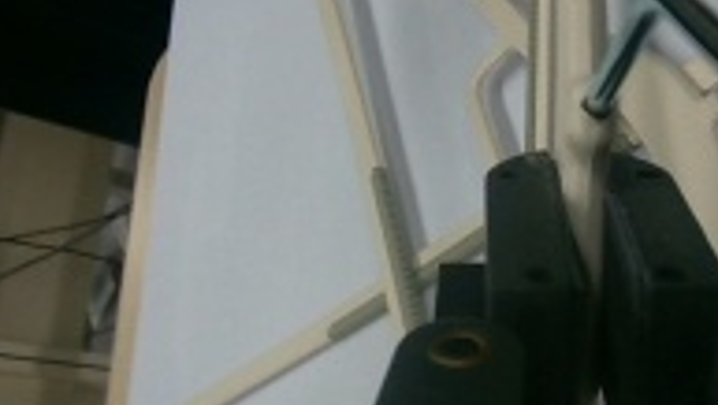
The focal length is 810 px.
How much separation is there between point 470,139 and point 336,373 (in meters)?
0.104

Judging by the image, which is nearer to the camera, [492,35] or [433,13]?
[492,35]

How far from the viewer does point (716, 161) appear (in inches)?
7.47

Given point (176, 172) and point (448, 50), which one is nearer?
point (448, 50)

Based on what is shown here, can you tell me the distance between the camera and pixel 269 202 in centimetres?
40.5

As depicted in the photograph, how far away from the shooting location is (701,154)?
0.194m

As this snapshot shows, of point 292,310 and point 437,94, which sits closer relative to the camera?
point 437,94

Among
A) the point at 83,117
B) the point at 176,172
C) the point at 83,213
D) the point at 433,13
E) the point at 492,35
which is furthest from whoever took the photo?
the point at 83,213

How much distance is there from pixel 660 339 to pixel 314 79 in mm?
339

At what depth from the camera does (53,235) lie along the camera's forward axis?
1688 mm

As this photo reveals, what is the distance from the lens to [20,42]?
132.3 cm

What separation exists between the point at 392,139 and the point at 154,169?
13.14 inches

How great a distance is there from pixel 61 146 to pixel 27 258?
23.8cm

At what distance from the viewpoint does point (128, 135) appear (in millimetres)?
1433

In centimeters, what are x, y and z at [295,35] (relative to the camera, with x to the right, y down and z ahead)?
(-3.2, -8.9, 43.4)

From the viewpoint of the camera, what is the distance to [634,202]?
90mm

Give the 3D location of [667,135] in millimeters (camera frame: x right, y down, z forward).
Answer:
(83, -18, 205)

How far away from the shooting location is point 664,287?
0.073 meters

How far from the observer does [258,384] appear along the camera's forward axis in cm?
36.1

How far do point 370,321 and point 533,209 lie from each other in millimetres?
216

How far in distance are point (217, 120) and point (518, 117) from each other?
26.7 centimetres

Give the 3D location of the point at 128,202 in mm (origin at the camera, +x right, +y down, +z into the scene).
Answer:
(-469, -3, 1792)

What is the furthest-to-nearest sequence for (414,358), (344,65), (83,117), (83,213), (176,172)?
(83,213), (83,117), (176,172), (344,65), (414,358)
